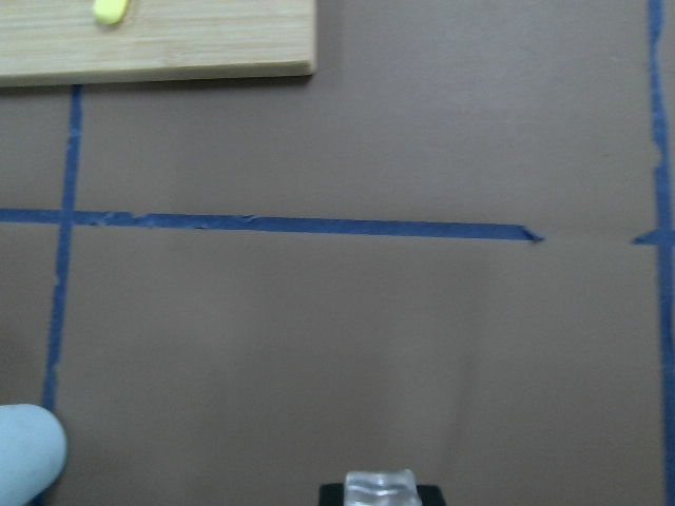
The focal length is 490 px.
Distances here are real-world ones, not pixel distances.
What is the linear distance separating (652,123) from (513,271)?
130 millimetres

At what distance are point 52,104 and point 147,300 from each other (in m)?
0.162

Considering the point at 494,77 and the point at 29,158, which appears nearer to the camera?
the point at 494,77

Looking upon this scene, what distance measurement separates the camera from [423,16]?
33.2cm

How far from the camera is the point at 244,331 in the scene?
1.052 feet

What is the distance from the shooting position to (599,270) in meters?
0.304

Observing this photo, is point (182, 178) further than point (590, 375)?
Yes

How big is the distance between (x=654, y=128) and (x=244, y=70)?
10.60 inches

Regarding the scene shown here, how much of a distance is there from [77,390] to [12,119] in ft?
0.661

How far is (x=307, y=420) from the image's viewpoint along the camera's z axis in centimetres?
31.1

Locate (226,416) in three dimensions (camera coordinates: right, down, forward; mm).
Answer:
(-73, 107, 316)

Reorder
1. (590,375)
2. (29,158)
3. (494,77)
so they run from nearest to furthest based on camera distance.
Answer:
(590,375), (494,77), (29,158)

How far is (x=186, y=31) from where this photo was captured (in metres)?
0.331

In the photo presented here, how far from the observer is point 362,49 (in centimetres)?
33.4

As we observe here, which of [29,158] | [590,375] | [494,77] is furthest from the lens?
[29,158]

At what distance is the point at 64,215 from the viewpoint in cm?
34.2

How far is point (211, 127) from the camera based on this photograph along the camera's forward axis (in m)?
0.338

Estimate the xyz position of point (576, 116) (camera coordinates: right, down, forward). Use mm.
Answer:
(154, -87, 315)

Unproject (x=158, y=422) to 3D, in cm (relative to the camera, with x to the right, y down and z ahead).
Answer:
(-11.8, 11.2, 32.0)

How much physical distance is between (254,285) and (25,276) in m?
0.163

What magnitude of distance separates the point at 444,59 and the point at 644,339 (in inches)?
8.61

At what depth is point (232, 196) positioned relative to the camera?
0.331 m
